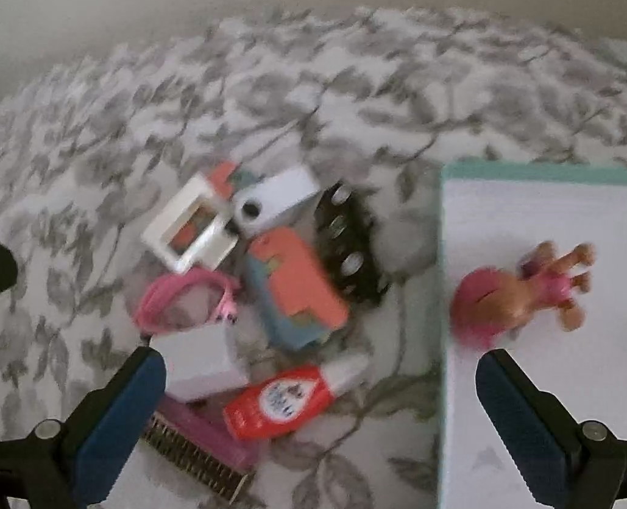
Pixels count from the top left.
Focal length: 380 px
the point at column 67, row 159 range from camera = 347 millimetres
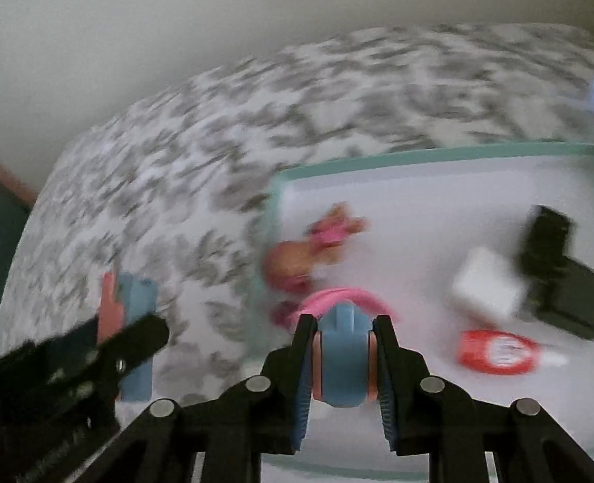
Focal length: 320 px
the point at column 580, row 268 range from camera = 142 millimetres
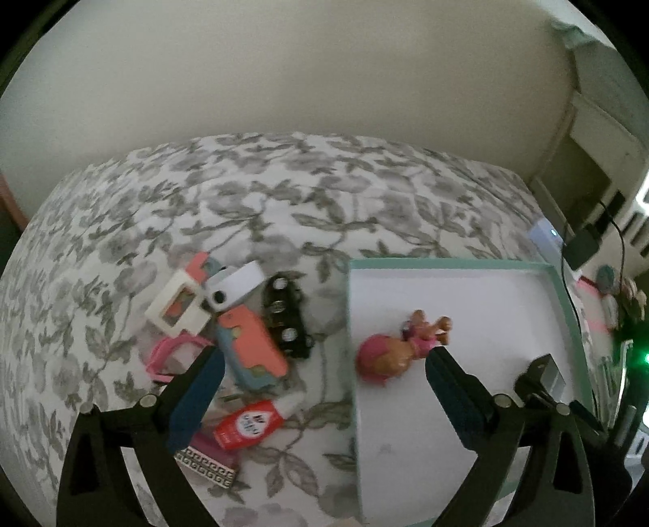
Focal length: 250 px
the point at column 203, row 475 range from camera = 129 millimetres
